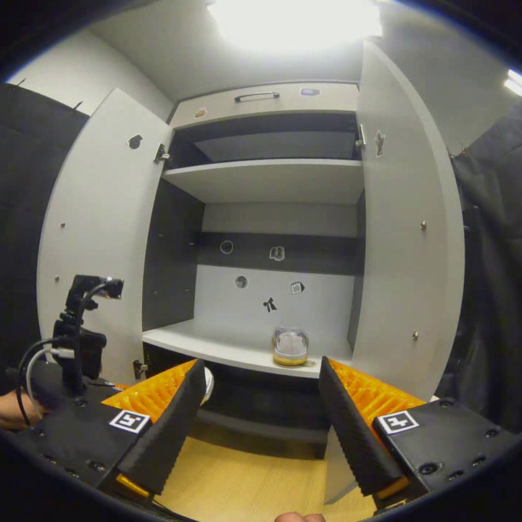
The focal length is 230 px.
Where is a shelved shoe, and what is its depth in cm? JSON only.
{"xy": [291, 346], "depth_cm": 39.9}
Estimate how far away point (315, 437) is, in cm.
35.2
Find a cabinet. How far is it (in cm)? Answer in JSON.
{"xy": [263, 180], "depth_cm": 52.5}
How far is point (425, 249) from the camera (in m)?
0.143
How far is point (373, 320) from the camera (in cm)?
28.2
